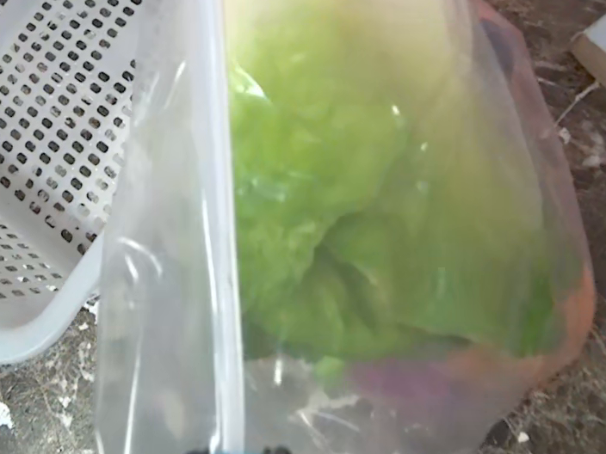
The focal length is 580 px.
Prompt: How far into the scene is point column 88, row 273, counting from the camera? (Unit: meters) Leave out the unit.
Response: 0.250

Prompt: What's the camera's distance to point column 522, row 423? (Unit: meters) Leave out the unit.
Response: 0.319

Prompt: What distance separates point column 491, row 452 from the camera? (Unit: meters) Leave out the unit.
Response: 0.317

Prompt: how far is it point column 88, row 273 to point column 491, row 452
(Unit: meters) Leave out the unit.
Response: 0.215

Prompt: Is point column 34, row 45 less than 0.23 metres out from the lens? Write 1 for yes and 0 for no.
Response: 0

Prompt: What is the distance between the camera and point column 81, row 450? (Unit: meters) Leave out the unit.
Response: 0.340

